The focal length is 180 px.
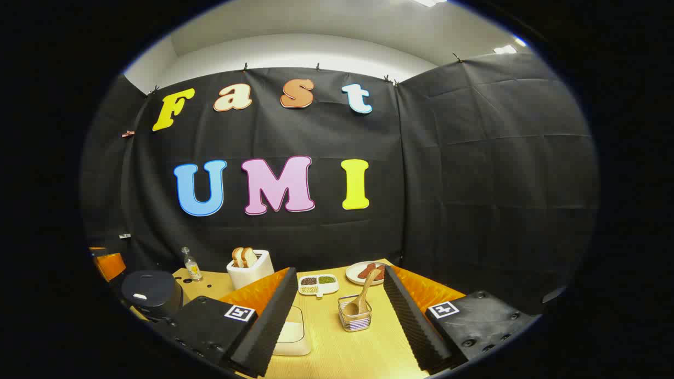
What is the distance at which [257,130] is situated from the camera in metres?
0.864

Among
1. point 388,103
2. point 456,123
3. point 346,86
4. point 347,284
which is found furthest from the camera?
point 388,103

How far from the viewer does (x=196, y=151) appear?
737mm

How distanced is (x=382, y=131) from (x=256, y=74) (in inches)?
39.57

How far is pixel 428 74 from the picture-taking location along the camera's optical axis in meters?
0.890

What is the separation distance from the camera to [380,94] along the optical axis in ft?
3.789

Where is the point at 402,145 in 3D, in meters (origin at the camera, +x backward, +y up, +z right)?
(-1.162, 0.362, 0.464)

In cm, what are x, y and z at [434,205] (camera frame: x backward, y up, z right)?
(-95.3, -11.3, 59.4)

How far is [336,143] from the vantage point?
1004 millimetres

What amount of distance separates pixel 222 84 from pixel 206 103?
191 mm

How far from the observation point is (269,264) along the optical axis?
65.2 cm

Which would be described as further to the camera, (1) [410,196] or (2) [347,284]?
(1) [410,196]

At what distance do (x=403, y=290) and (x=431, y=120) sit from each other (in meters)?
1.191

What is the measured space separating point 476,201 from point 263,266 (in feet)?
3.495

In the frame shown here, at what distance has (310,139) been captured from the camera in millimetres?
957

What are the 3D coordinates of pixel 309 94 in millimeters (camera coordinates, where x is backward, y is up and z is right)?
(-974, 701, -177)

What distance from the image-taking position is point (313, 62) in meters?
1.004

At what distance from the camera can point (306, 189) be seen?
3.042ft

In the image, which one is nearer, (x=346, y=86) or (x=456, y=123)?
(x=456, y=123)

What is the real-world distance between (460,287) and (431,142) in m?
1.044

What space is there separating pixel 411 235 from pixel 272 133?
1132 millimetres

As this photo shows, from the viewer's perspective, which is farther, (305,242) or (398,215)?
(398,215)

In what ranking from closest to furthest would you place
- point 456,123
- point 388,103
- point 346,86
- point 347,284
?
point 347,284 → point 456,123 → point 346,86 → point 388,103
